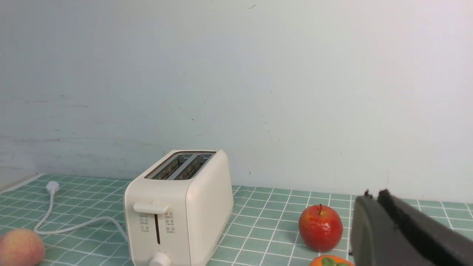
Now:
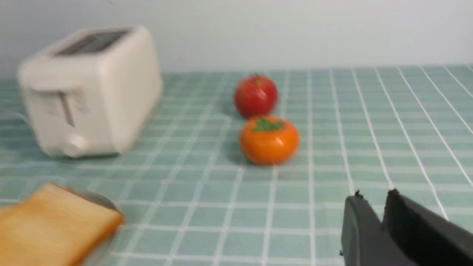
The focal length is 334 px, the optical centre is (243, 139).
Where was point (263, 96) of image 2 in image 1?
[327, 229]
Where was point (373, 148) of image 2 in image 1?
out of view
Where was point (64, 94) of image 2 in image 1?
[158, 215]
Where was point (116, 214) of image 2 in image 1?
out of view
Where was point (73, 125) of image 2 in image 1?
[160, 243]
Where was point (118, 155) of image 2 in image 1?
out of view
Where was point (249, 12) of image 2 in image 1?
[316, 145]
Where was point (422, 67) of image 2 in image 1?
out of view
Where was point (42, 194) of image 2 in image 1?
out of view
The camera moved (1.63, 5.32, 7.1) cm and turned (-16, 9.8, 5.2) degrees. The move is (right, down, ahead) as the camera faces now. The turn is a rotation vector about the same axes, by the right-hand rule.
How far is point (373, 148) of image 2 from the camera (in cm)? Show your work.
In image 1: out of view, so can't triangulate
Estimated depth ≈ 49.6 cm
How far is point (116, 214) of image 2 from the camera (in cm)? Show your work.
In image 1: out of view, so can't triangulate
Estimated depth ≈ 36.7 cm
